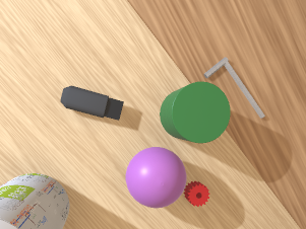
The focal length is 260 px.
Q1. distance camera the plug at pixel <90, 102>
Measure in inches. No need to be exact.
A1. 10

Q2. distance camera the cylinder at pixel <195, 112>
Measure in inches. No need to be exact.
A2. 9

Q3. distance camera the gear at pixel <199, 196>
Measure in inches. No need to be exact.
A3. 10

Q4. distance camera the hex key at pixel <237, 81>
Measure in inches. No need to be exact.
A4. 11

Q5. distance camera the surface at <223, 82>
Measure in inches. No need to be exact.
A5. 11

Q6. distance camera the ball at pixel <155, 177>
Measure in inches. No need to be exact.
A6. 8

